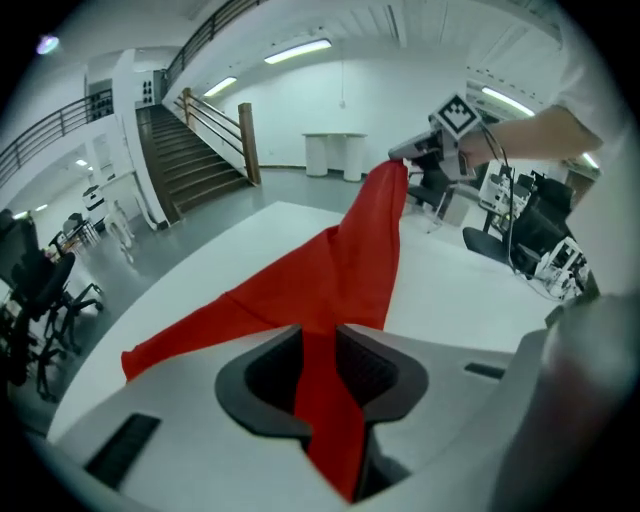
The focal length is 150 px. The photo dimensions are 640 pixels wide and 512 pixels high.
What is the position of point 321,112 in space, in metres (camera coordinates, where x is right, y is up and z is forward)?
(0.076, 2.635, 2.217)

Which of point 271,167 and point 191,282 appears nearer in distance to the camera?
point 191,282

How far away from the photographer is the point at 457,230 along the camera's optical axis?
1773 mm

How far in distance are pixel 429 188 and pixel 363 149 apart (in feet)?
3.848

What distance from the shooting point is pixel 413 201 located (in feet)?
7.139

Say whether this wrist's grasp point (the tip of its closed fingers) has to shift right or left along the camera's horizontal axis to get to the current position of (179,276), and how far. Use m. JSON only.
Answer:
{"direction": "left", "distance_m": 0.213}

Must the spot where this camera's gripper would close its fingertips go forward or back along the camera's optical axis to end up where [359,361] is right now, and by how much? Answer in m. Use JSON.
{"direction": "back", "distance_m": 0.034}

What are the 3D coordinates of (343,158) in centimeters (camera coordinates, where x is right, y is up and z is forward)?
(48.6, 176.6, 252.8)

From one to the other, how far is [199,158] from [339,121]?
255.1cm

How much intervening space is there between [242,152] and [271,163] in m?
1.495

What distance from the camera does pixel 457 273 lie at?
17.8 centimetres

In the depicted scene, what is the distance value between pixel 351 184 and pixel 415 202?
110.8 centimetres

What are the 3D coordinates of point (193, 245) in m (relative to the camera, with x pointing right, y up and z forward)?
(-1.037, 0.062, 1.055)

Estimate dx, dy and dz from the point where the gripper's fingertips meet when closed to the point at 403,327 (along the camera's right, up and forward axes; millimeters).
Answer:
(76, -20, 17)

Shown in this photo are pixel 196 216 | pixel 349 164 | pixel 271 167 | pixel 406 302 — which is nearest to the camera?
pixel 406 302

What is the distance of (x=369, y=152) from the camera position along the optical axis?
230.7 cm

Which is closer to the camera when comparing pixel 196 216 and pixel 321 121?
pixel 196 216

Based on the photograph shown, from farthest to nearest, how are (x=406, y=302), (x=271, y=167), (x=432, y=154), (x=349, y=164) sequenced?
(x=271, y=167) > (x=349, y=164) > (x=432, y=154) > (x=406, y=302)

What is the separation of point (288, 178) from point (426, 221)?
2349mm

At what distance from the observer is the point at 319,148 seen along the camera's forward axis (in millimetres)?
2281

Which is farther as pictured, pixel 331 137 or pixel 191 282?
pixel 331 137

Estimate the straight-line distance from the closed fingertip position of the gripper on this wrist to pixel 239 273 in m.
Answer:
0.139

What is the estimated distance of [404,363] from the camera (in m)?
0.063

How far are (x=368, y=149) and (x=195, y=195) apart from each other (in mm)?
2829

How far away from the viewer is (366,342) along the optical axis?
0.251 feet

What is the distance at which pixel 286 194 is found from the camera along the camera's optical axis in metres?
1.864

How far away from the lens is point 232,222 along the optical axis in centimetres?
132.2
